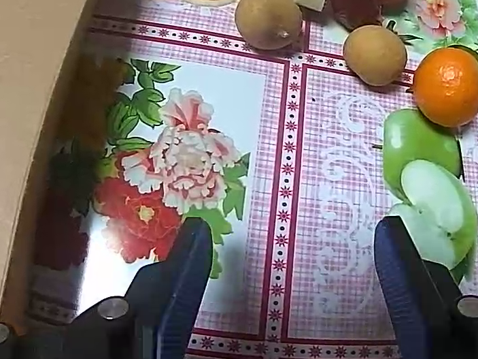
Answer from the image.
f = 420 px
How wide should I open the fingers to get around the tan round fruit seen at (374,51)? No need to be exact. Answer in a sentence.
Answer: Edge to edge, the tan round fruit seen at (374,51) spans 1 in.
